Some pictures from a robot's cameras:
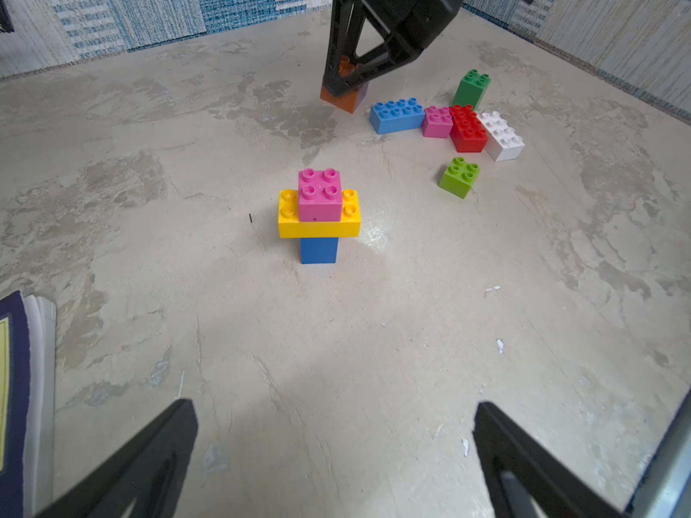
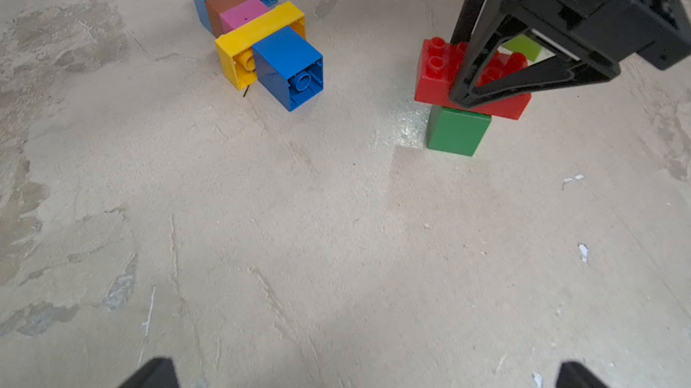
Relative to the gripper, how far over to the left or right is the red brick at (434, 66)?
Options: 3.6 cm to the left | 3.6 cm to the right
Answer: 3.6 cm to the right
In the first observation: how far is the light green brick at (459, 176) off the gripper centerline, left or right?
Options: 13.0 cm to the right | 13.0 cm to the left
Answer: 13.0 cm to the right
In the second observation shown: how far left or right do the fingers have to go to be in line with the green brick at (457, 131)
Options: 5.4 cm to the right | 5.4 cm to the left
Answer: 5.4 cm to the right
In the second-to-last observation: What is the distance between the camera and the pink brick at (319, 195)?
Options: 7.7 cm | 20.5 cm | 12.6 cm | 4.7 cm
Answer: 20.5 cm
